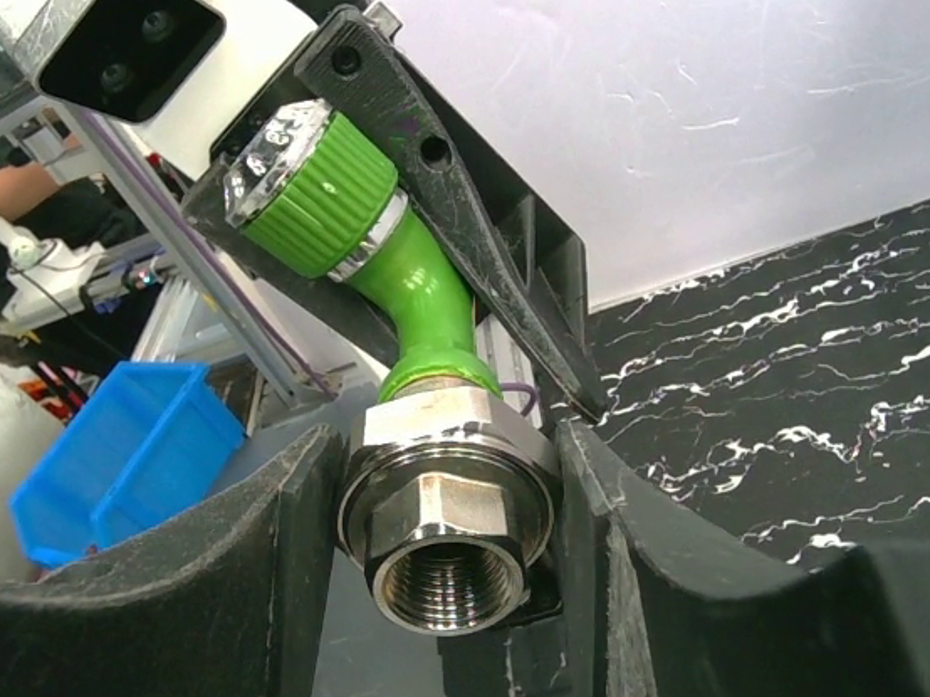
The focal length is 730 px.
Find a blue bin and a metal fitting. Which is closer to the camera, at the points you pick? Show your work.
Blue bin: pixel (136, 459), depth ~ 75.0 cm
Metal fitting: pixel (452, 472), depth ~ 12.2 cm
Depths: 12.2 < 75.0
Closer to the camera: metal fitting
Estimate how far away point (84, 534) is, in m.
0.846
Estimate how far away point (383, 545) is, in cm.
11.9
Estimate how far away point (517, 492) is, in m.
0.127
